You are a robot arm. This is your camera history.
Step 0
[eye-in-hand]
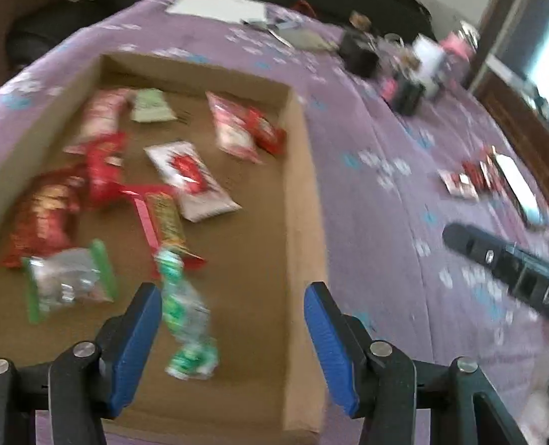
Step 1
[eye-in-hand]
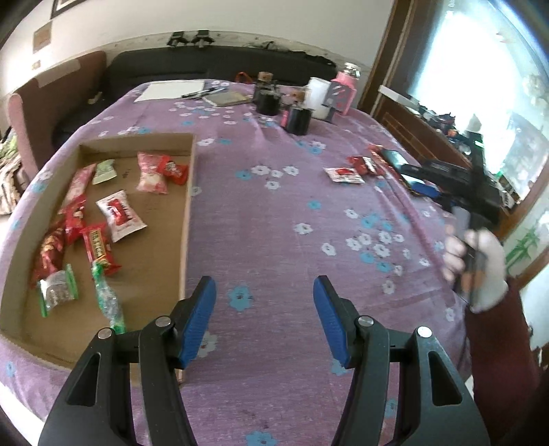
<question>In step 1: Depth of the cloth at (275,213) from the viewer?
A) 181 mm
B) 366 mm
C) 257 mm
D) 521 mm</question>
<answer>C)</answer>
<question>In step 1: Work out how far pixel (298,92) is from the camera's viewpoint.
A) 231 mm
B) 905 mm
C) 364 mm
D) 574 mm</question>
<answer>C)</answer>
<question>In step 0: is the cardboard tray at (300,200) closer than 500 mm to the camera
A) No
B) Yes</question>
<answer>B)</answer>
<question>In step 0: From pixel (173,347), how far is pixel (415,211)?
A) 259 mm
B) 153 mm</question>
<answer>A)</answer>
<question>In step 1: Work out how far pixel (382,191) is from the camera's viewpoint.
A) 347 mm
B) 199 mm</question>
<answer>A)</answer>
